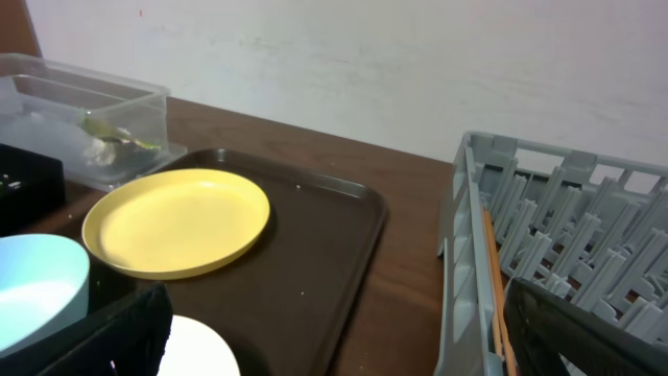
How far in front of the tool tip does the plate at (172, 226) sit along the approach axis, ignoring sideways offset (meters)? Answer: 0.248 meters more.
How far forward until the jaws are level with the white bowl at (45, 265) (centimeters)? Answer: That'd be 14.7 centimeters.
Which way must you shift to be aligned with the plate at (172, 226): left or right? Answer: The plate at (172, 226)? left.
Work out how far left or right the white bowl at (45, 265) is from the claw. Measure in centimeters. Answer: Something like 23.2 centimeters left.
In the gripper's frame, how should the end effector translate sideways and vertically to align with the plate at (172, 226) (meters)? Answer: It's 0.176 meters left and 0.124 meters down.
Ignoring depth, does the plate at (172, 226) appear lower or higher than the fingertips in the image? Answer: The plate at (172, 226) is higher in the image.
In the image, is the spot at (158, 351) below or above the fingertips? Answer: In the image, the spot at (158, 351) is below the fingertips.
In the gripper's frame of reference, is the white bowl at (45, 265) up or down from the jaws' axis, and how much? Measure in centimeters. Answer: Move 10.0 centimeters down.
